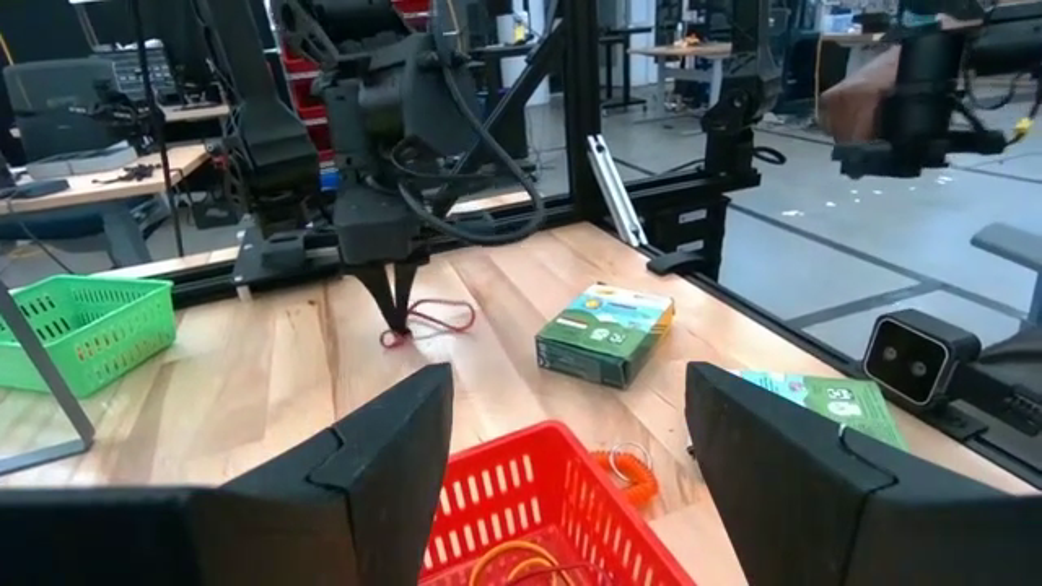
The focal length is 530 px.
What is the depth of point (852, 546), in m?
0.06
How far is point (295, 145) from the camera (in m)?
0.53
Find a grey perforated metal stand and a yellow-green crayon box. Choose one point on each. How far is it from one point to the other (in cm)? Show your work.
Grey perforated metal stand: at (70, 448), depth: about 35.9 cm
Yellow-green crayon box: at (595, 342), depth: about 37.6 cm
Offset in the image plane: about 37.0 cm
Depth offset = 37.6 - 35.9 = 1.7 cm
Total distance = sqrt(offset in the image plane^2 + depth offset^2) = sqrt(37.0^2 + 1.7^2) = 37.0 cm
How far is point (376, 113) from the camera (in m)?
0.34
